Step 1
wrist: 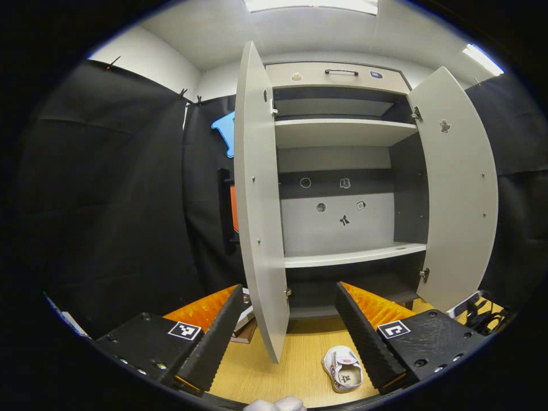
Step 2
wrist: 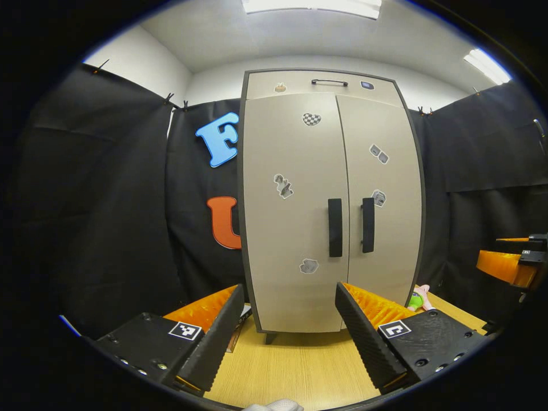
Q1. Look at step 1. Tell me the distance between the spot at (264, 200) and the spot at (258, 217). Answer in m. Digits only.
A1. 0.052

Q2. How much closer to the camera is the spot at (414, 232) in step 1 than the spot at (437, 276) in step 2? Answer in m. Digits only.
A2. 0.358

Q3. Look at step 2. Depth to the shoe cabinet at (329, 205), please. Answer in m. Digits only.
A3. 0.418

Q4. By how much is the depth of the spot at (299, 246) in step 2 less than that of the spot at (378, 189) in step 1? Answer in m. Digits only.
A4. 0.221

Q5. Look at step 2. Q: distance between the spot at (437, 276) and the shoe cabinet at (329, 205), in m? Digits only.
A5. 1.299

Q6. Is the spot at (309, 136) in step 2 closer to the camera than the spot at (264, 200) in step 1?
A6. Nope

